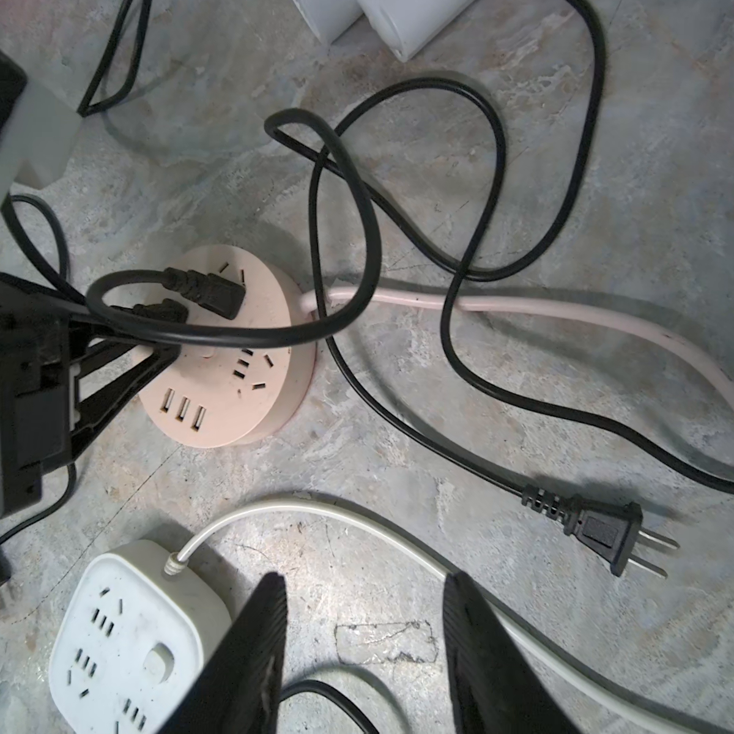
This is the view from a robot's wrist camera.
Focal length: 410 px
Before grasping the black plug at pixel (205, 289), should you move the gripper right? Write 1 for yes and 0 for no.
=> 0
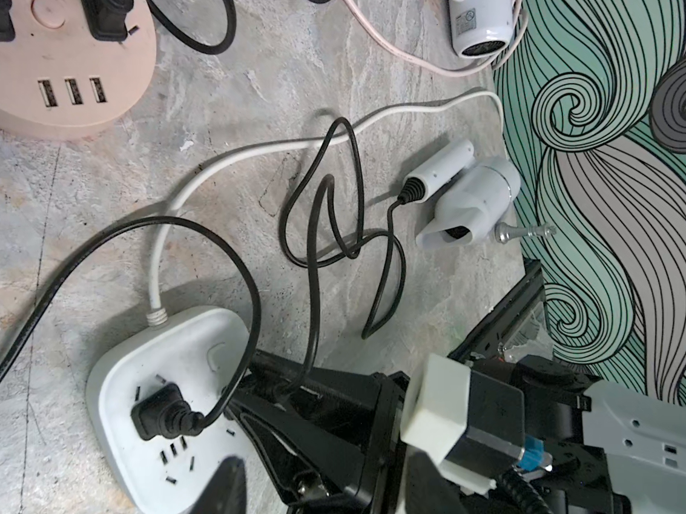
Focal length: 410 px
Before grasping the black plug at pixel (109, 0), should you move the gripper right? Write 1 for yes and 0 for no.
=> 0
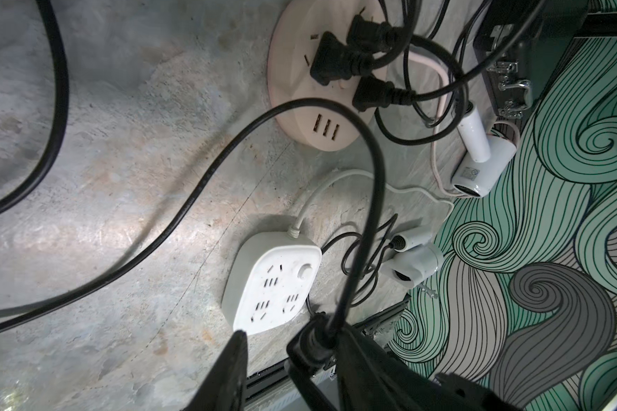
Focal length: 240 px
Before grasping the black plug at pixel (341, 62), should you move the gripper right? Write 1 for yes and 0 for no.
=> 1
